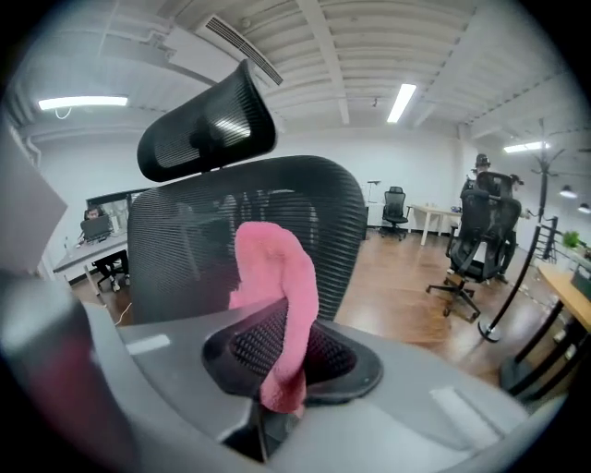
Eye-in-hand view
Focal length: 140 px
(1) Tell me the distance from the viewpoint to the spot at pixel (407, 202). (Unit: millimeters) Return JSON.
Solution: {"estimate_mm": 2649}
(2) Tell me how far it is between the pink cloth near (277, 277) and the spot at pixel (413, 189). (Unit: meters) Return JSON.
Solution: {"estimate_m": 3.730}
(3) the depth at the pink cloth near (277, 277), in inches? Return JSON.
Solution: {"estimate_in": 4.3}
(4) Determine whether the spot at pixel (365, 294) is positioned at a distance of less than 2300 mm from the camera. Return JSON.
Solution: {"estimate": true}
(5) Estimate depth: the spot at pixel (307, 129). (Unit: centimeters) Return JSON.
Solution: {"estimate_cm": 304.2}
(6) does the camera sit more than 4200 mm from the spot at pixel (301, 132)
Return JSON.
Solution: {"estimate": false}
